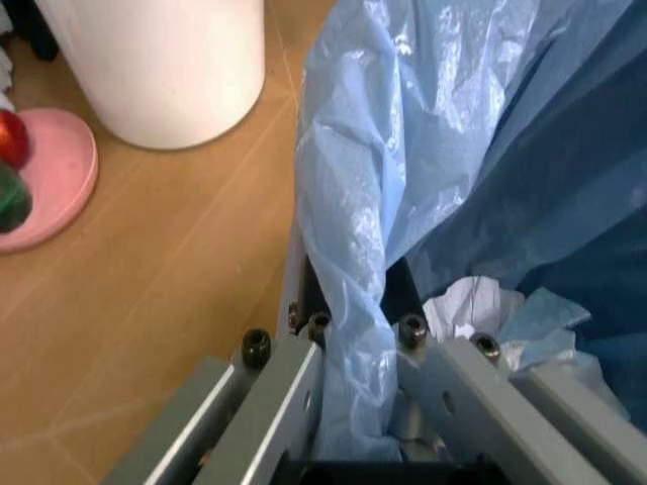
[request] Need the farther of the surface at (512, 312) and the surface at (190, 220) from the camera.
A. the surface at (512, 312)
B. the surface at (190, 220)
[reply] B
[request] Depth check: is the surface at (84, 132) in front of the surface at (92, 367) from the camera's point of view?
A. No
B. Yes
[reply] A
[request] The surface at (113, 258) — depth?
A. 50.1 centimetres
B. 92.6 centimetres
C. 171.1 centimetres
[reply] A
